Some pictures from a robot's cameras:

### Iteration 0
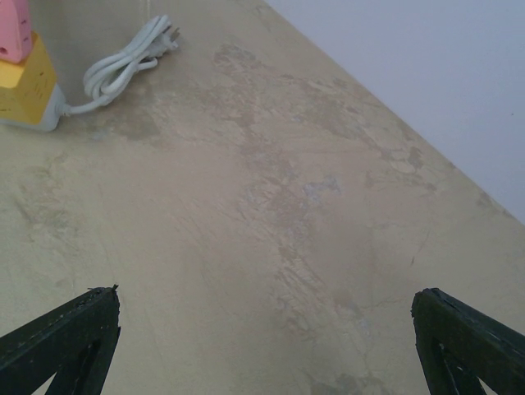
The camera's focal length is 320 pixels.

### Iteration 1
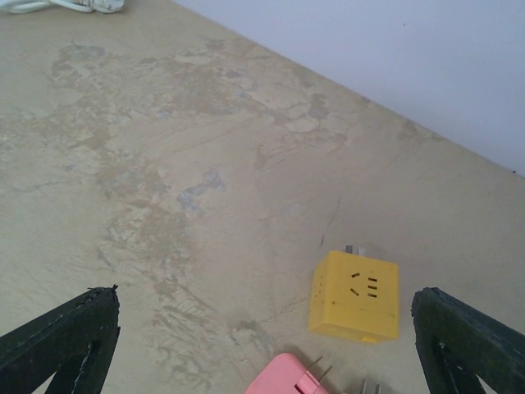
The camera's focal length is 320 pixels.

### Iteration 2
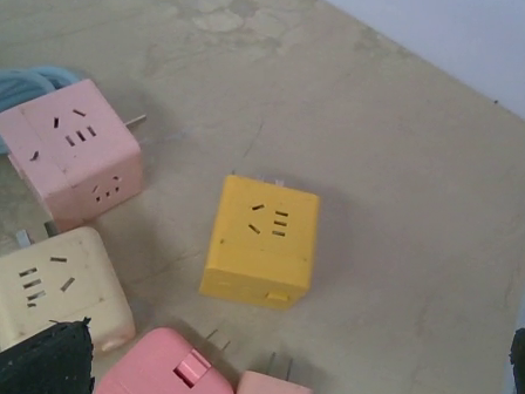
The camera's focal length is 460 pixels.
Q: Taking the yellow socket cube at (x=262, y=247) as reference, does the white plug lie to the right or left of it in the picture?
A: left
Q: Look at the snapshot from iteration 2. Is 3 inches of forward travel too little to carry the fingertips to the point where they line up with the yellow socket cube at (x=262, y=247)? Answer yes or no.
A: Yes
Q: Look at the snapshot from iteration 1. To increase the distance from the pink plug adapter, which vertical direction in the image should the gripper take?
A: up
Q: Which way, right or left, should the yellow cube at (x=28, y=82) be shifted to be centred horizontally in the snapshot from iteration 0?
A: right
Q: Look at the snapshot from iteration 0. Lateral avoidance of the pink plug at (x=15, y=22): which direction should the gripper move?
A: right
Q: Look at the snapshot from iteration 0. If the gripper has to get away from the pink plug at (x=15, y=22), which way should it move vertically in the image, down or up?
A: down
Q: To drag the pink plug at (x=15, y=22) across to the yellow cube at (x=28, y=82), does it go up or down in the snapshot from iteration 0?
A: down
